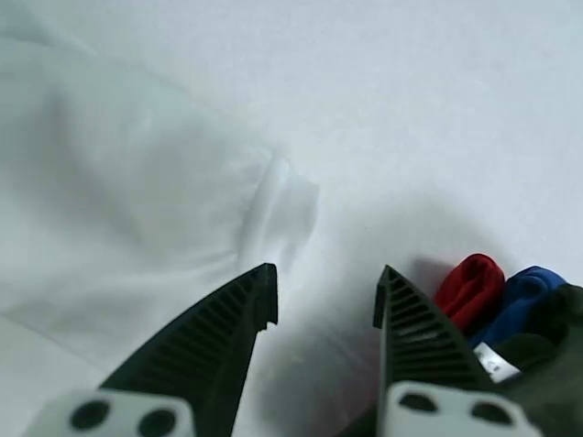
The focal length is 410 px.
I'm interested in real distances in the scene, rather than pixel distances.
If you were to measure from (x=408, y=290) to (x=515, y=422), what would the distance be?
0.05 m

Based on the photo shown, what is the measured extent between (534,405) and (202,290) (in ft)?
0.42

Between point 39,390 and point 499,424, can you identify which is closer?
point 499,424

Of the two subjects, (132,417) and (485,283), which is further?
(485,283)

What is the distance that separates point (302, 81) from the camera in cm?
20.3

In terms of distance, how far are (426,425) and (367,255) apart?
0.14 meters

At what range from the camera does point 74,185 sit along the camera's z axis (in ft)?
0.55

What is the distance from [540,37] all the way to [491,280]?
169 millimetres

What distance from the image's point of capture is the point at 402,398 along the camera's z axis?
0.08 meters

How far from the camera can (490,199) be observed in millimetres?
231

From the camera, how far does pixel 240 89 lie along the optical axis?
0.632 feet

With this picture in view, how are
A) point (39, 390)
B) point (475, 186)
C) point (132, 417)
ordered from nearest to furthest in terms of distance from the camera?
1. point (132, 417)
2. point (39, 390)
3. point (475, 186)

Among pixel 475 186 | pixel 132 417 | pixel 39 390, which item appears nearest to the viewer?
pixel 132 417

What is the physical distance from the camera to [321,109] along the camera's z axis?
0.671 ft

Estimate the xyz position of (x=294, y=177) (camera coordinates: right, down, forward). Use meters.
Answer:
(0.002, -0.020, 0.197)

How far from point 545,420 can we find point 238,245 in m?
0.13

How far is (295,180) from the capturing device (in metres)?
0.20

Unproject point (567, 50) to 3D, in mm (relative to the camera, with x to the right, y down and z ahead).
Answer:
(177, -107, 260)

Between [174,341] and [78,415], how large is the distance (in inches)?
1.06

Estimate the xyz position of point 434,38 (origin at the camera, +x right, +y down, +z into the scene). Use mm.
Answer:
(79, -100, 229)

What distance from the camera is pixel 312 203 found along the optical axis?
19.8 cm

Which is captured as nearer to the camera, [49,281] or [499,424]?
[499,424]

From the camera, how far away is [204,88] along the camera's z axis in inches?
7.38
